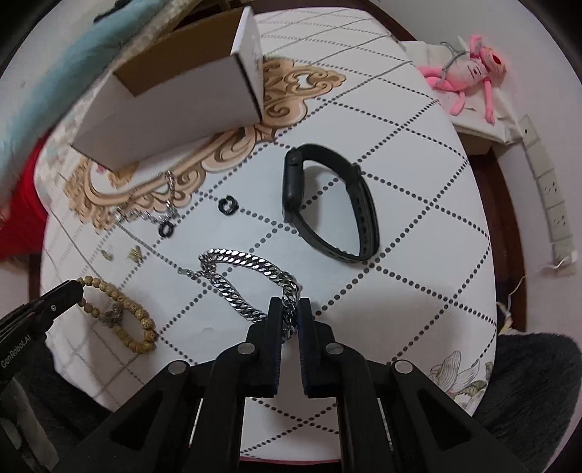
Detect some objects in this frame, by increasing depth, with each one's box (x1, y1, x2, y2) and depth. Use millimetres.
1. black fitness band: [282, 144, 379, 262]; 122 mm
2. wooden bead bracelet: [77, 275, 157, 354]; 149 mm
3. black ring: [218, 195, 239, 216]; 151 mm
4. black ring: [158, 221, 175, 238]; 155 mm
5. small gold earring: [127, 246, 143, 264]; 157 mm

